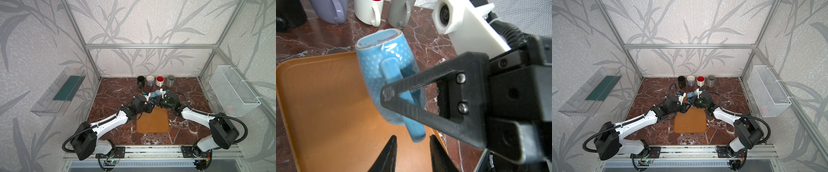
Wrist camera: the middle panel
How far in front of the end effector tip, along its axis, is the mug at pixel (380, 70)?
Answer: About 2.9 cm
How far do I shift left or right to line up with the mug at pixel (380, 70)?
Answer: Left 3.1 cm
